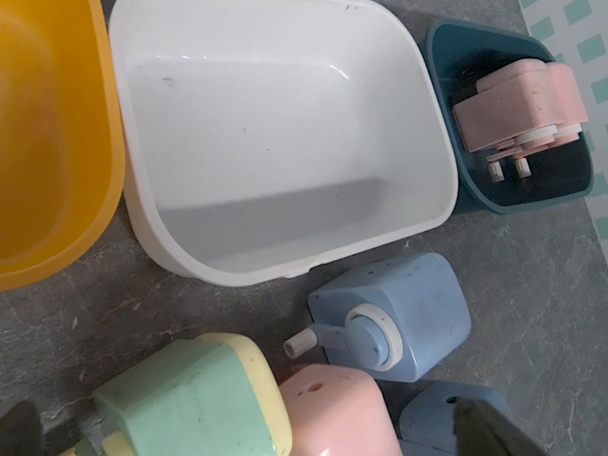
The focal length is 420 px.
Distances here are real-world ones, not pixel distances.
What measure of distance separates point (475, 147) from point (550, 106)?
0.231 feet

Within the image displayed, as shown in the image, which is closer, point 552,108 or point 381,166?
point 381,166

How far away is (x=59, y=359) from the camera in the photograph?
199 mm

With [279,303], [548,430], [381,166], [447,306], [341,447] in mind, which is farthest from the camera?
[548,430]

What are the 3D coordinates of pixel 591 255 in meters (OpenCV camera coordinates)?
(0.357, 0.029, 0.594)

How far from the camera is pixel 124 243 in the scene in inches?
8.98

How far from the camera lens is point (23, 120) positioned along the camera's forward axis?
0.662 feet

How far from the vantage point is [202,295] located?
0.830 feet

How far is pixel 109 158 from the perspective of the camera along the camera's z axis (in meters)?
0.170

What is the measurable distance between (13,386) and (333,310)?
0.182m

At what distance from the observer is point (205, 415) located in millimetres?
163

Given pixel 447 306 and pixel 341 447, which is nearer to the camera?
pixel 341 447

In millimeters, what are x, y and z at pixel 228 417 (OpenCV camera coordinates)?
(-31, 70, 168)

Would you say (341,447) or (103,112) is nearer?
(103,112)

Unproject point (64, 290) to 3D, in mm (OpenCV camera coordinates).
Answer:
(-126, 31, 205)

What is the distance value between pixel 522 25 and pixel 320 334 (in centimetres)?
57.6

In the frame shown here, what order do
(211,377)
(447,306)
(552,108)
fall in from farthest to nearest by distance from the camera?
(552,108) → (447,306) → (211,377)

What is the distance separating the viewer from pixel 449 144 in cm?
32.8

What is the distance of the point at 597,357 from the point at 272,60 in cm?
49.1

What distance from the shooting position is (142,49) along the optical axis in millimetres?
245

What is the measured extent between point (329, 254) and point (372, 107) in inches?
7.01

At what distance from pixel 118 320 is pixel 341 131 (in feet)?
0.740

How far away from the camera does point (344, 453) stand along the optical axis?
202 millimetres
